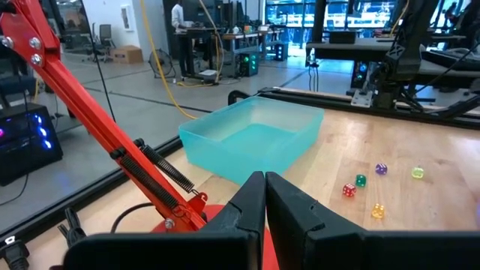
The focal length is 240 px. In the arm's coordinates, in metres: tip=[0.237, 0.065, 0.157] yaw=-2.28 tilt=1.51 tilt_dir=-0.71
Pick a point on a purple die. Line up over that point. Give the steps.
Purple die: at (380, 169)
Spot straight below the gripper: below the picture
Gap right in the picture ≈ 0.226 m
Gap up in the picture ≈ 0.260 m
Picture right, in the arm's axes = (cos(yaw), sin(yaw)) = (cos(-2.28), sin(-2.28)) = (-0.651, -0.759)
Picture up, in the arm's axes = (-sin(yaw), cos(yaw)) = (0.759, -0.651)
Move = gap right × picture right + gap up × picture up = 0.226 × (-0.651, -0.759) + 0.260 × (0.759, -0.651) = (0.050, -0.341) m
Target = tip + move = (0.237, 0.065) + (0.050, -0.341) = (0.287, -0.276) m
Length of the move = √(0.050² + (-0.341)²) = 0.345 m
Lined up to begin with (within 0.02 m)? 0.345 ≥ 0.02, so no
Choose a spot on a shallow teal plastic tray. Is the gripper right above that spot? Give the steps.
Shallow teal plastic tray: at (252, 137)
Spot straight below the gripper: below the picture
Gap right in the picture ≈ 0.015 m
Gap up in the picture ≈ 0.403 m
Picture right, in the arm's axes = (cos(yaw), sin(yaw)) = (cos(-2.28), sin(-2.28)) = (-0.651, -0.759)
Picture up, in the arm's axes = (-sin(yaw), cos(yaw)) = (0.759, -0.651)
Move = gap right × picture right + gap up × picture up = 0.015 × (-0.651, -0.759) + 0.403 × (0.759, -0.651) = (0.296, -0.274) m
Target = tip + move = (0.237, 0.065) + (0.296, -0.274) = (0.533, -0.209) m
Length of the move = √(0.296² + (-0.274)²) = 0.403 m
Lined up (within 0.02 m)? 0.403 ≥ 0.02, so no
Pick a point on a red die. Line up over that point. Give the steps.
Red die: at (349, 187)
Spot straight below the gripper: below the picture
Gap right in the picture ≈ 0.150 m
Gap up in the picture ≈ 0.206 m
Picture right, in the arm's axes = (cos(yaw), sin(yaw)) = (cos(-2.28), sin(-2.28)) = (-0.651, -0.759)
Picture up, in the arm's axes = (-sin(yaw), cos(yaw)) = (0.759, -0.651)
Move = gap right × picture right + gap up × picture up = 0.150 × (-0.651, -0.759) + 0.206 × (0.759, -0.651) = (0.059, -0.248) m
Target = tip + move = (0.237, 0.065) + (0.059, -0.248) = (0.296, -0.183) m
Length of the move = √(0.059² + (-0.248)²) = 0.255 m
Lined up to begin with (within 0.02 m)? 0.255 ≥ 0.02, so no
